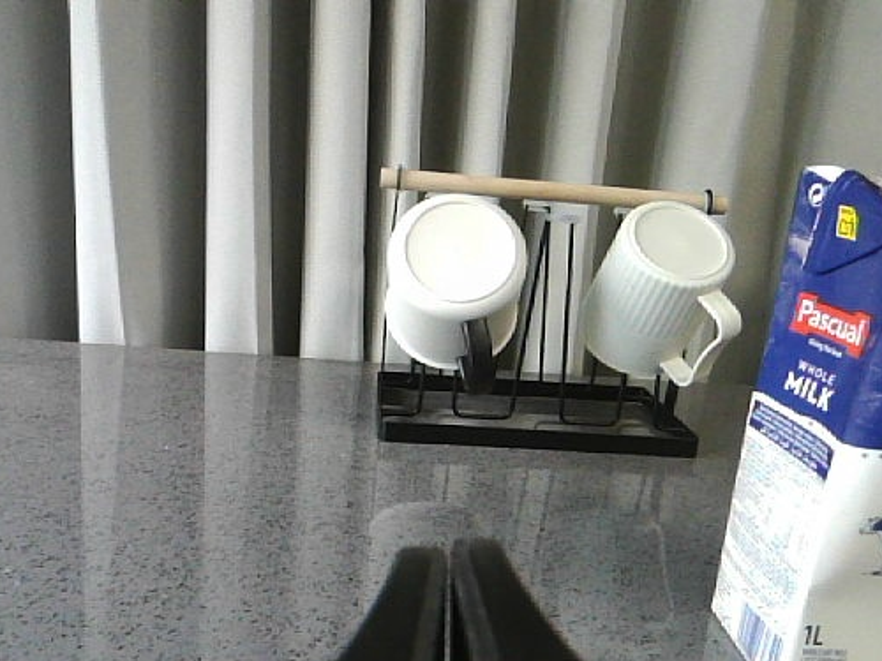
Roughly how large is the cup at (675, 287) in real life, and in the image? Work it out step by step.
Actual span ~ 11.4 cm
Endpoints: (632, 374), (710, 217)
Span in the image = sqrt((710 - 632)**2 + (374 - 217)**2) = 175 px
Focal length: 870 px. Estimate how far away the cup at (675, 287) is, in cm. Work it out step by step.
Distance = focal length * actual span / span in the image = 870 * 11.4 / 175 = 56.7 cm
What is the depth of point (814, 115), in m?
0.767
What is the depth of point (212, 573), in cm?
39.5
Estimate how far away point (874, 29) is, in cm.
72.8
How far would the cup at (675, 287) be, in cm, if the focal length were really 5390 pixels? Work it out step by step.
Distance = focal length * actual span / span in the image = 5390 * 11.4 / 175 = 351.1 cm
